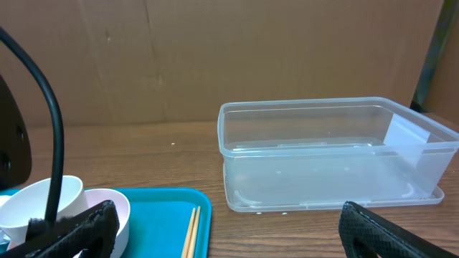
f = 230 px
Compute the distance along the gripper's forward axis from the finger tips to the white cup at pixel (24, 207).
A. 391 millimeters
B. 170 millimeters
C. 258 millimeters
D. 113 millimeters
D
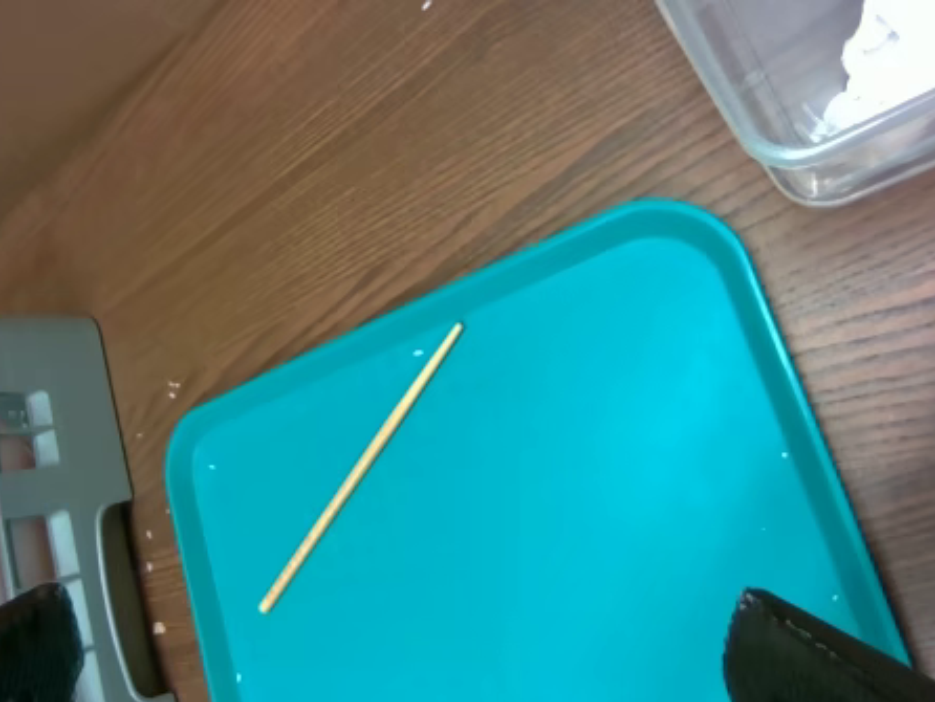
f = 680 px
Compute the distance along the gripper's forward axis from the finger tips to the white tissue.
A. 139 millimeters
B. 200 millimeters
B
